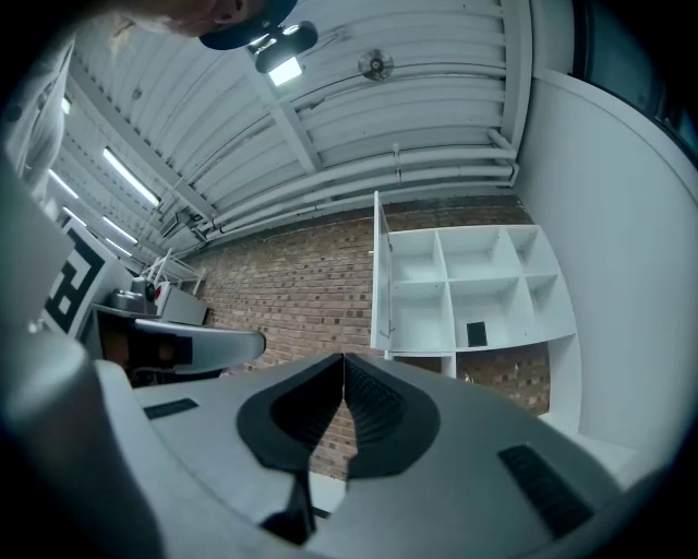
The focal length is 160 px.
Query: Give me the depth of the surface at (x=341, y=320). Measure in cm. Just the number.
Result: 109.7
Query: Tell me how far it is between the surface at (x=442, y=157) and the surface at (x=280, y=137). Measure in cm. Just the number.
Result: 143.1
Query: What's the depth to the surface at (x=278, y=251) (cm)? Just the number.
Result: 165.1
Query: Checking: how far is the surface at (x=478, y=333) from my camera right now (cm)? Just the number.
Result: 62.0
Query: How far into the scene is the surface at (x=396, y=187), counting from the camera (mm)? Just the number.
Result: 1291
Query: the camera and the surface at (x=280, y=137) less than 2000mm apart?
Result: Yes.
